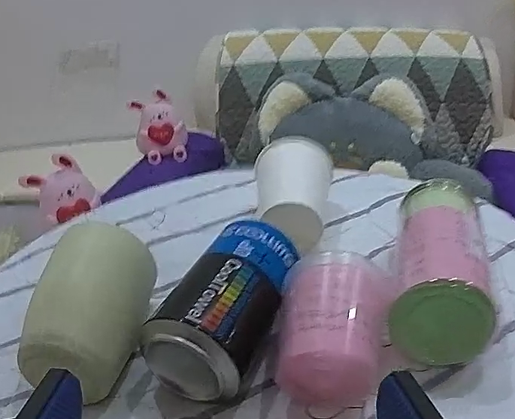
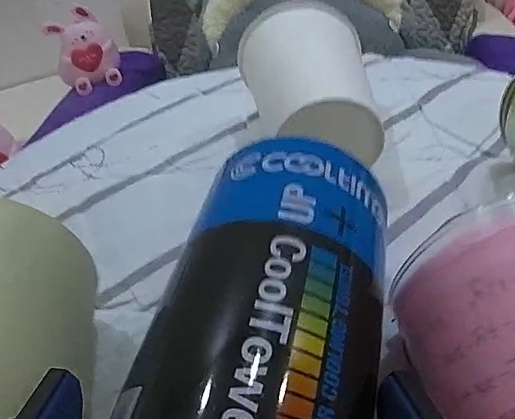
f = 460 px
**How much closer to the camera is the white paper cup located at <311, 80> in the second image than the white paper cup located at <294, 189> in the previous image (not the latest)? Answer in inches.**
6.5in

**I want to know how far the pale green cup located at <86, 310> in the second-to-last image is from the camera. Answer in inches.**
9.8in

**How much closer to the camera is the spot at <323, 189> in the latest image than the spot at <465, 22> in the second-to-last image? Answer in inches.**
35.9in

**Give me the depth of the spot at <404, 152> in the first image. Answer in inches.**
35.6in

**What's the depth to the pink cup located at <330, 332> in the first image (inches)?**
8.8in

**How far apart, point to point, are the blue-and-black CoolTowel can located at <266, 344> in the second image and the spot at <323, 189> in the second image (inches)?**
2.1in

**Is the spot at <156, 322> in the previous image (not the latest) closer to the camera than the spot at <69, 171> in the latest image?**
yep

